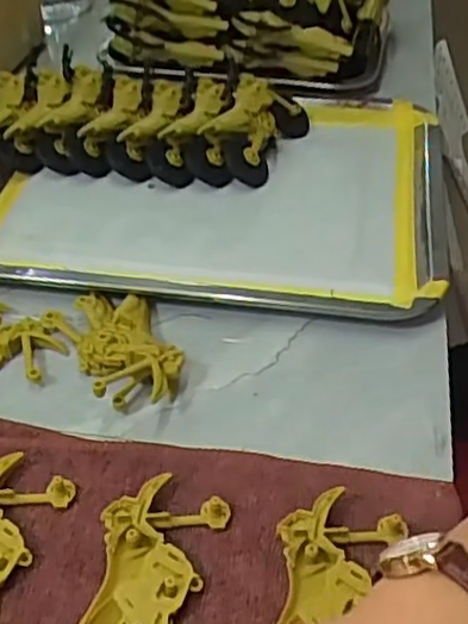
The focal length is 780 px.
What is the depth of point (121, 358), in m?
0.43
